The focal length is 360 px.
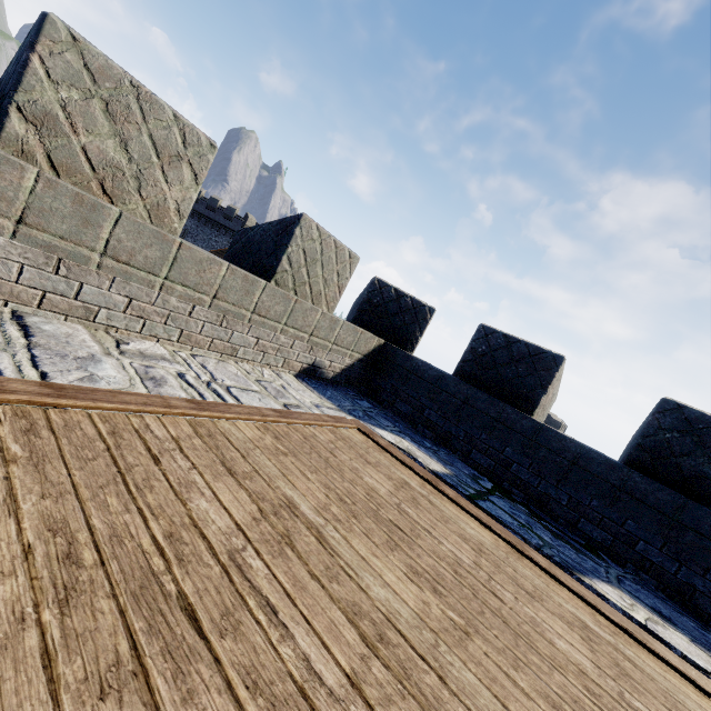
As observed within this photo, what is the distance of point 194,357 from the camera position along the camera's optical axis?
12.2 ft

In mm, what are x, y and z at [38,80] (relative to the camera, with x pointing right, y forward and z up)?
(-2206, 2473, 1912)

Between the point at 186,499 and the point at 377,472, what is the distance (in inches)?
71.0

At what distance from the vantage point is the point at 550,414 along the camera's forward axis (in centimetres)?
4044

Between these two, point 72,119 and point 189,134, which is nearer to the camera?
point 72,119

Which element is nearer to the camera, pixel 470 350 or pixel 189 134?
pixel 189 134

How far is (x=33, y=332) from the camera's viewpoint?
8.14 feet

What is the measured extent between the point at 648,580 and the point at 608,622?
2047 millimetres

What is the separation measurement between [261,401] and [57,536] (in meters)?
2.23

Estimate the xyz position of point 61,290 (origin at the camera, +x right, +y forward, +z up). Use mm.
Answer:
(-2344, 2836, 518)

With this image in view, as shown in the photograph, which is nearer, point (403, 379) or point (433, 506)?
point (433, 506)

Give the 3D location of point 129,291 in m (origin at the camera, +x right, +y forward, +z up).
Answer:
(-2.02, 3.18, 0.57)

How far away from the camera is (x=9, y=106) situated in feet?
8.02

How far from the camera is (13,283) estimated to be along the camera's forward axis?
2.62 meters

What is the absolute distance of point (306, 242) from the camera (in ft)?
15.3

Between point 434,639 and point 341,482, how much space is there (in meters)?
1.17

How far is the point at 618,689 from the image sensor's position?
188cm

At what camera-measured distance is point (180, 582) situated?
1.26 m

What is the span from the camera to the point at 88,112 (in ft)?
8.91

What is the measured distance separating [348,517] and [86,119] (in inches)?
138

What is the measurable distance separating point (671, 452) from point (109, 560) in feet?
18.1

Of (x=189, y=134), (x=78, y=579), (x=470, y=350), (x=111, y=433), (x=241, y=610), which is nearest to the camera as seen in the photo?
(x=78, y=579)

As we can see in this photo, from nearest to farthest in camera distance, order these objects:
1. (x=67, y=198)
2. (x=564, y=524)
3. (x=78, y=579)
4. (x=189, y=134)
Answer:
(x=78, y=579)
(x=67, y=198)
(x=189, y=134)
(x=564, y=524)
